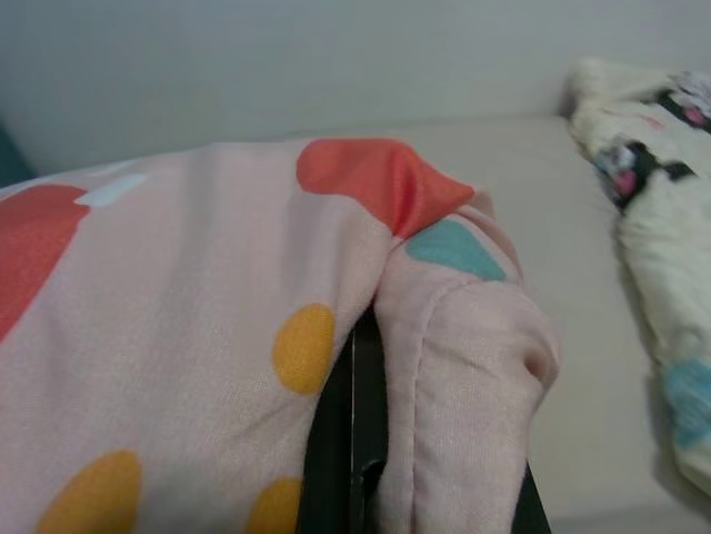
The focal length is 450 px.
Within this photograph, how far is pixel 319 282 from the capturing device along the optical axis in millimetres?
79

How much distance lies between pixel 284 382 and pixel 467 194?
0.07 metres

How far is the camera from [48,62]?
32.37 inches

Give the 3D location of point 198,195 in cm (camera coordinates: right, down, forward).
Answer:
(-3.7, -1.5, 10.3)

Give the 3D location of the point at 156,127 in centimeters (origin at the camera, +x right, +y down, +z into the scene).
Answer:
(-40.4, -26.4, 89.9)

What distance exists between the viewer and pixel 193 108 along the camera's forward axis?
34.98 inches

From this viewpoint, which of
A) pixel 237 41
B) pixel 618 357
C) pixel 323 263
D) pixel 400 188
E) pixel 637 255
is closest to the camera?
pixel 323 263

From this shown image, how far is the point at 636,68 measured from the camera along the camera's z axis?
947 mm

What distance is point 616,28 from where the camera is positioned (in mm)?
905

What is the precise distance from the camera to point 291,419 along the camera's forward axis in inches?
2.53

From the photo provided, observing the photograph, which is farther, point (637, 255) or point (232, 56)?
point (232, 56)

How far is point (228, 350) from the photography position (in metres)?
0.07

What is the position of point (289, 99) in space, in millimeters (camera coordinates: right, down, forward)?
(-137, -322, 905)

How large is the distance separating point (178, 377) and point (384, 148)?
2.90 inches

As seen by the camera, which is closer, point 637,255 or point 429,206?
point 429,206

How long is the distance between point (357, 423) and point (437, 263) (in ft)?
0.12

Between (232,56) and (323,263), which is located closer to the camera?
(323,263)

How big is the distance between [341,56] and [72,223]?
2.857 ft

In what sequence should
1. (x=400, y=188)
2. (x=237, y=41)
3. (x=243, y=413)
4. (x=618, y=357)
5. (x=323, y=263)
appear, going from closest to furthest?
(x=243, y=413)
(x=323, y=263)
(x=400, y=188)
(x=618, y=357)
(x=237, y=41)

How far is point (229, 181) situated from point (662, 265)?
0.58 m

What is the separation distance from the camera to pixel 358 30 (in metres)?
0.85

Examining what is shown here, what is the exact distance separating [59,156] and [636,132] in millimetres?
1108

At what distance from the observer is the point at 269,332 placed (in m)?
0.07
